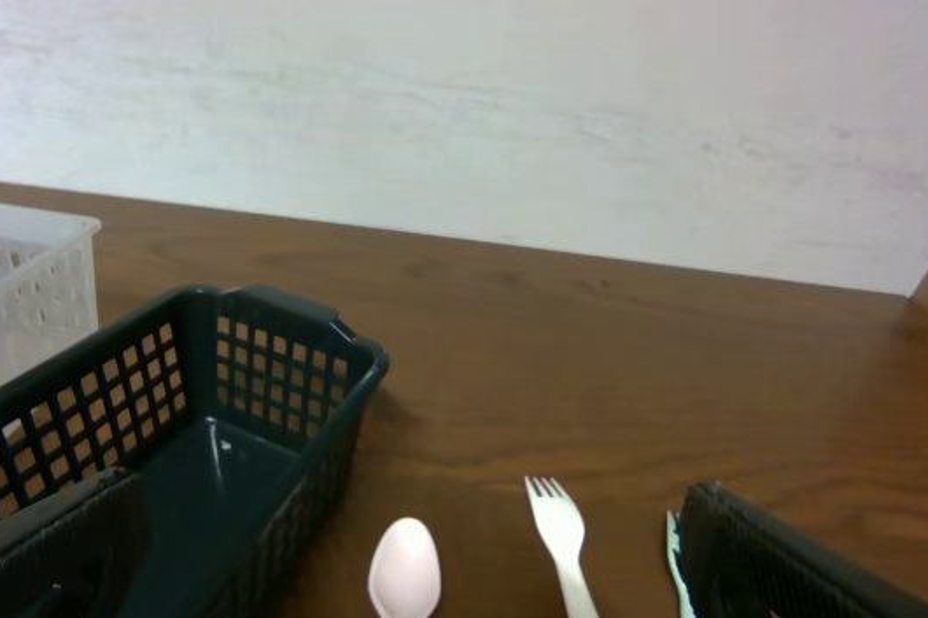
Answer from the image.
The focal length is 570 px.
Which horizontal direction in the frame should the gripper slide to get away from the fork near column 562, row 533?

left

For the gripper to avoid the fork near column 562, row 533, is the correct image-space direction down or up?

up

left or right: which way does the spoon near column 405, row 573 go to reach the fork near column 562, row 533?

right

